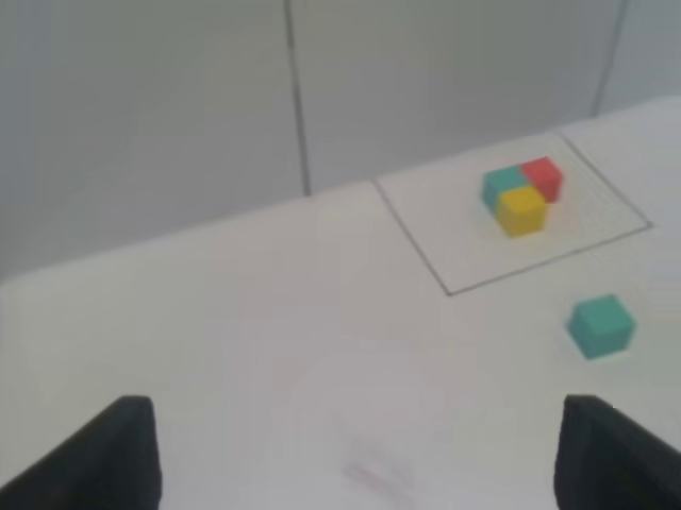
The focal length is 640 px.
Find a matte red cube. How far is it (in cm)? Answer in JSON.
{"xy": [545, 175], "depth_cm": 75.8}
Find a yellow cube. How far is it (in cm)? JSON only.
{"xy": [521, 207], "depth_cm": 72.4}
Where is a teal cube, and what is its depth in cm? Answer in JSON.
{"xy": [601, 326], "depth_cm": 59.3}
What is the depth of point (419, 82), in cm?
75.5
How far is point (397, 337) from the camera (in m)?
0.658
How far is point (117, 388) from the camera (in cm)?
65.1
